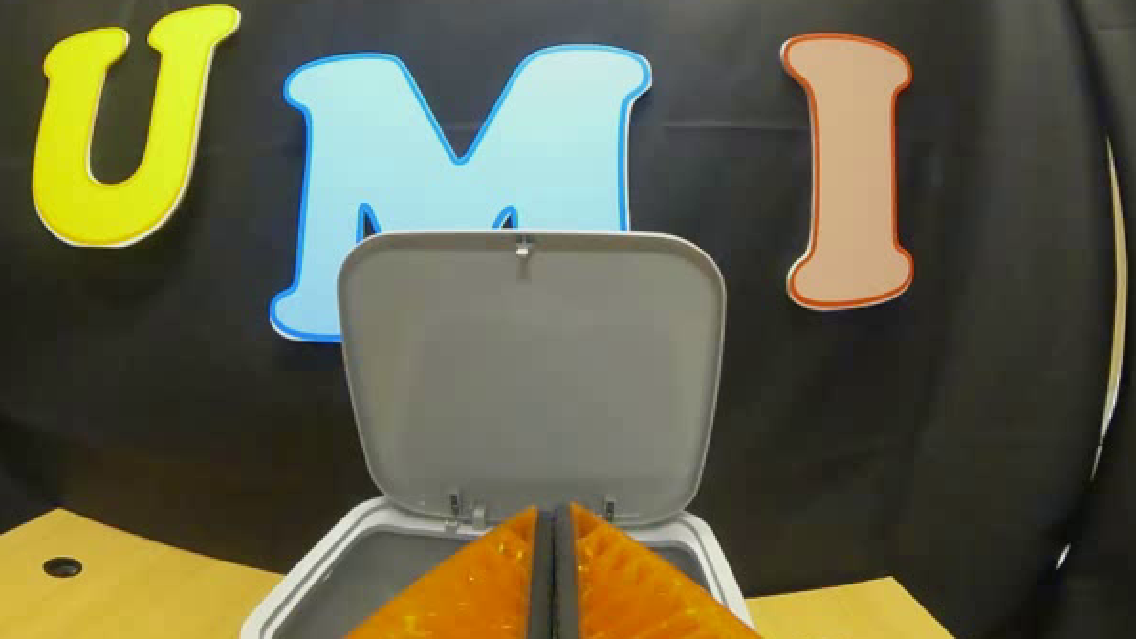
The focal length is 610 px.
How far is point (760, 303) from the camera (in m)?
0.566
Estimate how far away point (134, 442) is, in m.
0.571
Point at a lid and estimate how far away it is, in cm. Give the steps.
Pixel: (534, 341)
Edge pixels: (347, 376), (718, 376)
Size in the image = 718 − 347 = 371 px
Actual size ≈ 21.2 cm
Distance from the camera = focal length × actual size ÷ size in the image = 610 × 21.2 ÷ 371 = 34.9 cm
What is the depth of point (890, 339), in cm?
59.0
